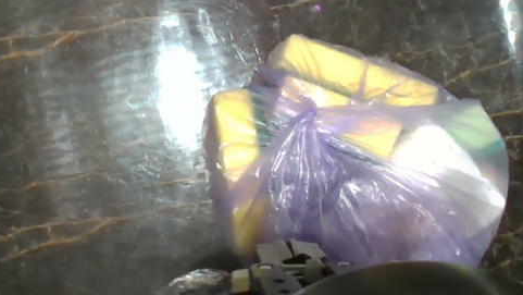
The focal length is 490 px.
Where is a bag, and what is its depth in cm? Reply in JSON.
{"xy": [358, 160], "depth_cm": 26.6}
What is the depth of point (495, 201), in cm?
27.3
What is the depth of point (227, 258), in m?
0.380
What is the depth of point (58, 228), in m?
0.381
